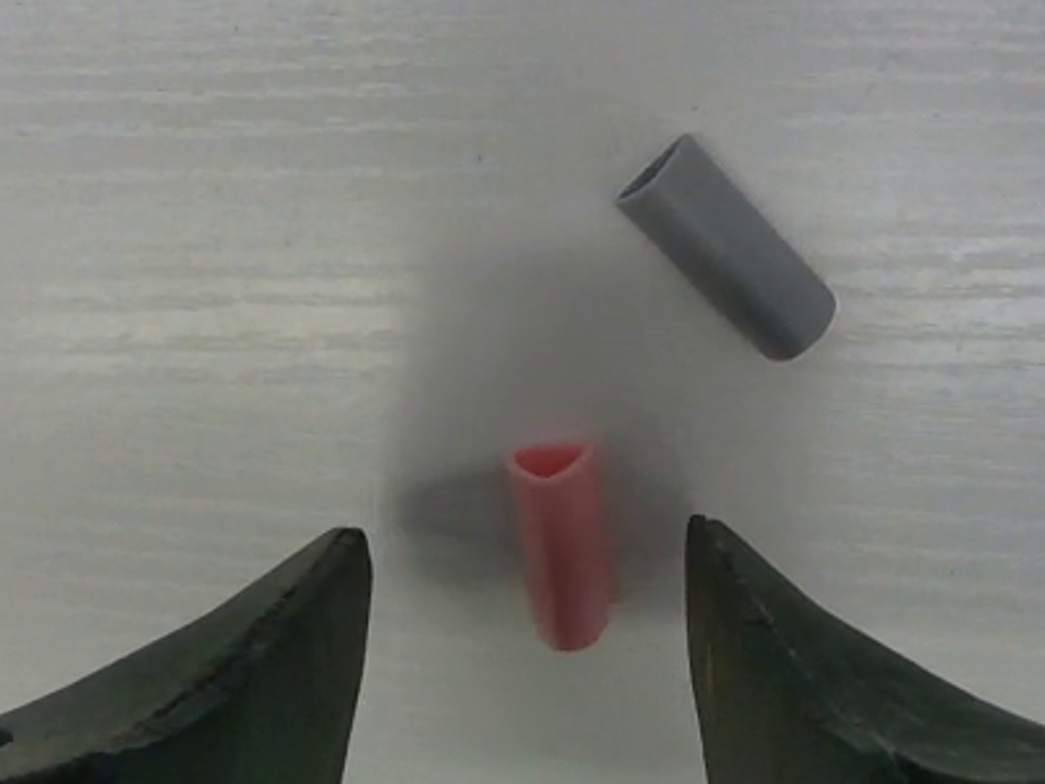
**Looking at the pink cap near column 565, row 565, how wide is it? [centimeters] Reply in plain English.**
The estimated width of the pink cap near column 565, row 565 is 1.3 centimeters.

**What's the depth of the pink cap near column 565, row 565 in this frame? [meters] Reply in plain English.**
The pink cap near column 565, row 565 lies at roughly 0.154 meters from the camera.

